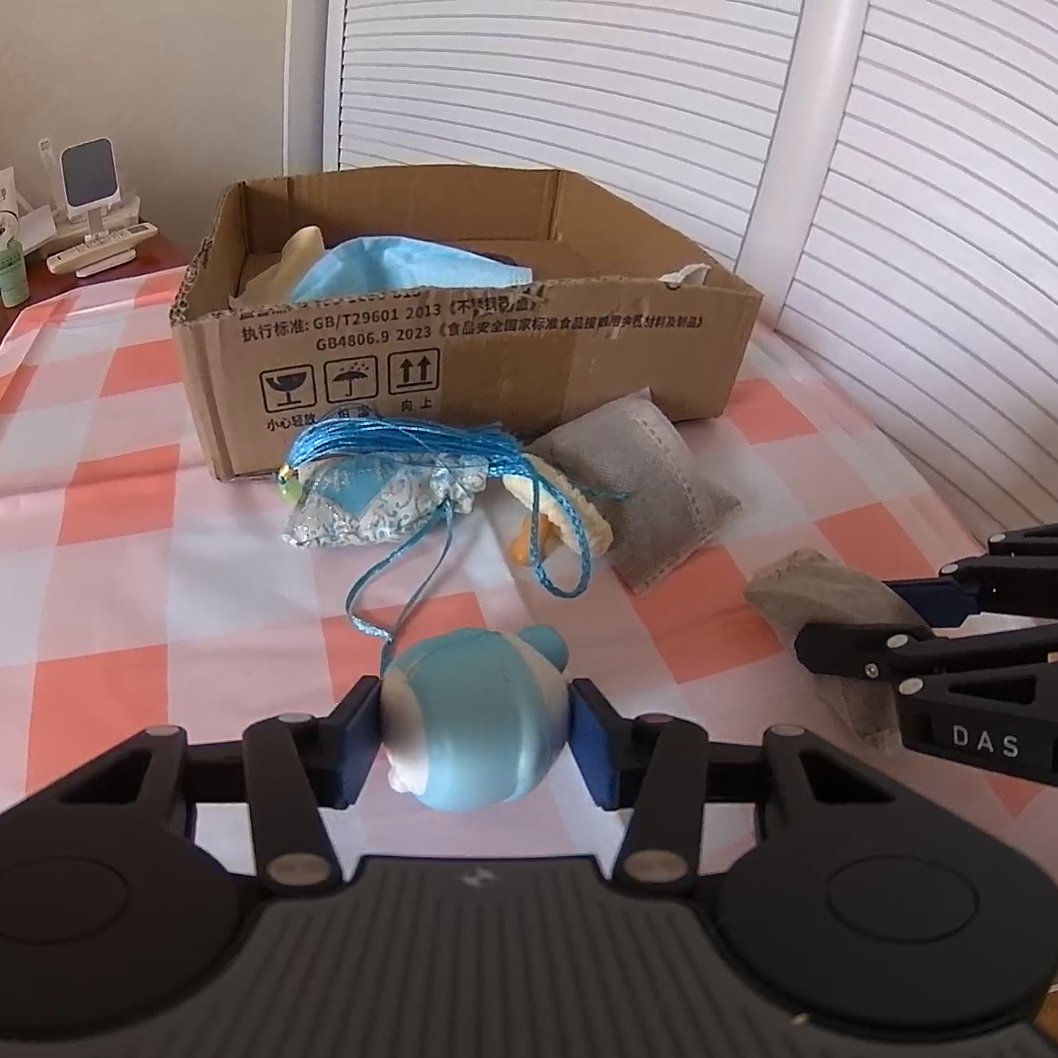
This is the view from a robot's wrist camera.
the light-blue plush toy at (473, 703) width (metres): 0.040
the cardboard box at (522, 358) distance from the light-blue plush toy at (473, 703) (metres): 0.156
